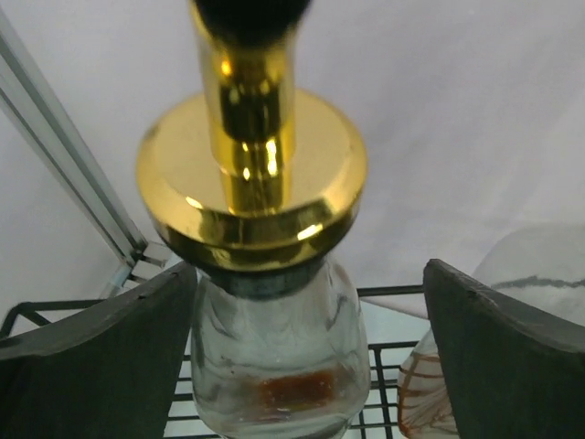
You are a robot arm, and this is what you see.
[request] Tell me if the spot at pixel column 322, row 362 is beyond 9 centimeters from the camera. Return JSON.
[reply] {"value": true}
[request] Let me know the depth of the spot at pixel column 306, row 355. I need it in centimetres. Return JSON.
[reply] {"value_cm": 11.2}
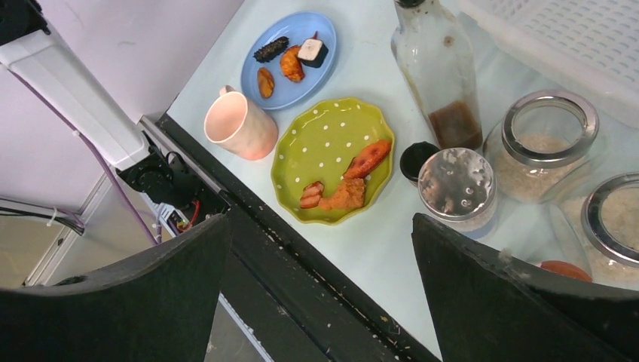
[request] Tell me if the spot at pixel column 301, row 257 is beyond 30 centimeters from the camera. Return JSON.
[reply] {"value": true}
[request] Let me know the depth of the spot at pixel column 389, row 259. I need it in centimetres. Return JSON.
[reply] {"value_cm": 40.4}
